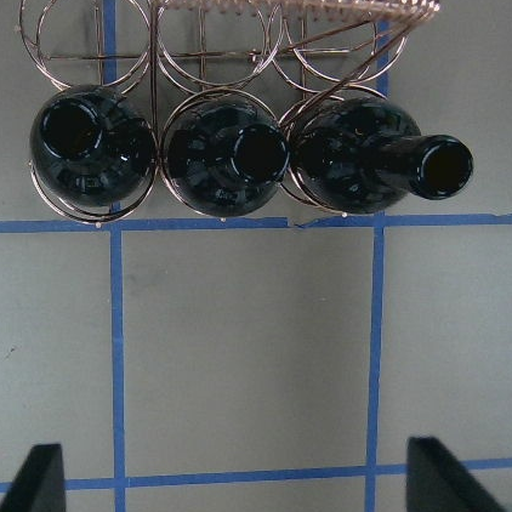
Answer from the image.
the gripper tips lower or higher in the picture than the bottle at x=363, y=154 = lower
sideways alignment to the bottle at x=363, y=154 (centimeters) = right: 9
